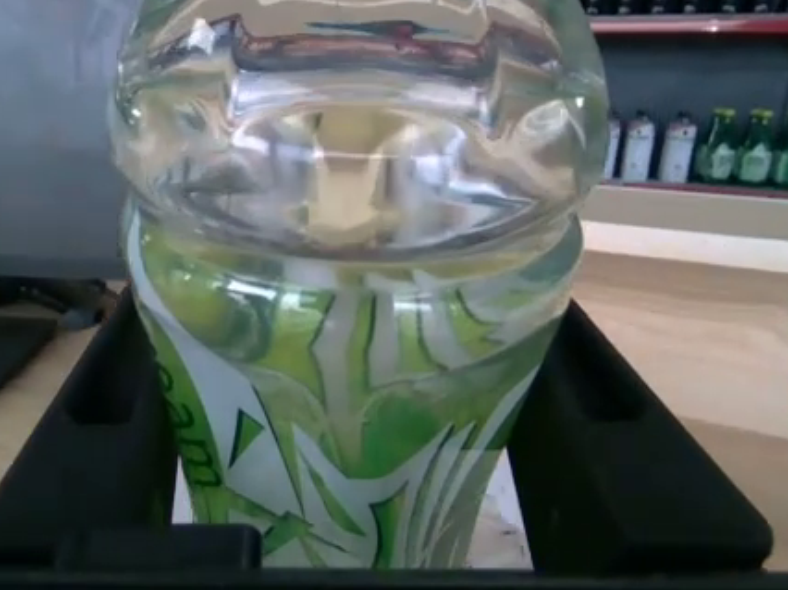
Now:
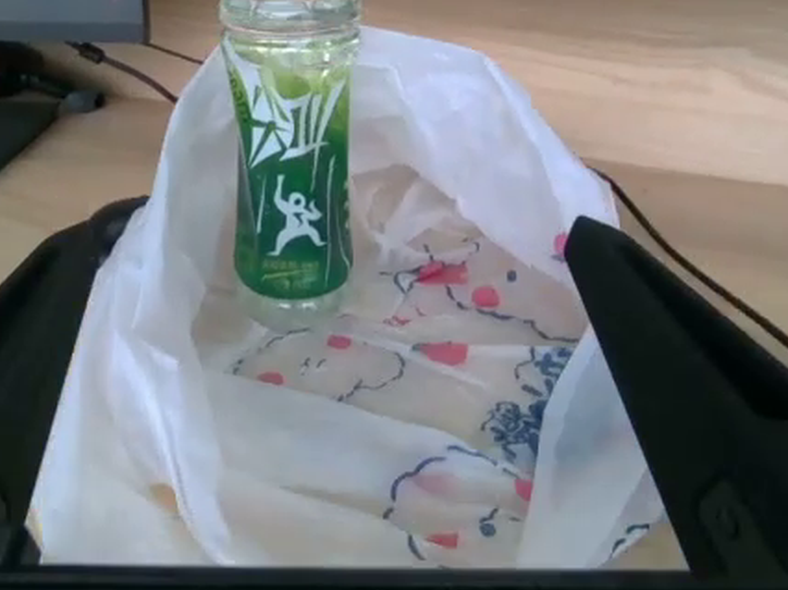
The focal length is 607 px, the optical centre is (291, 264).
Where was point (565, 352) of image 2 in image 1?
out of view
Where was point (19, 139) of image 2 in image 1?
[7, 369]
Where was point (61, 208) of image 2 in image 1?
hidden
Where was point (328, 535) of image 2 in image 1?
out of view
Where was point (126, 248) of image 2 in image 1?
out of view
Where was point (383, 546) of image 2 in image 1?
out of view
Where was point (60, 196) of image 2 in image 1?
hidden
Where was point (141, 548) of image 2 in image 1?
out of view
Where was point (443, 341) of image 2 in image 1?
out of view
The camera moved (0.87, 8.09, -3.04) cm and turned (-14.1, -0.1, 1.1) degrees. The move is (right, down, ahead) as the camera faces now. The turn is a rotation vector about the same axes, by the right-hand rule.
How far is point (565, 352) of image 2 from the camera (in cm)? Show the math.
Same point in image 1: out of view, so can't triangulate
Depth ~ 31.4 cm
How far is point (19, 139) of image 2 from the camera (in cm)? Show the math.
Same point in image 1: (7, 369)
Lens distortion: small
Without the rotation = (7, 369) rotated by (14.1, 0.1, -1.1) degrees = (13, 224)
Disparity in y = 224 - 139 = 85 px
Pixels from centre = 224 - 264 = -40 px
Depth = (focal length * move down - pixels from centre * move ahead) / disparity = (607 * 8.09 - (-40) * (-3.04)) / 85 = (4910.63 - 121.6) / 85 = 4789.03 / 85 = 56.3 cm
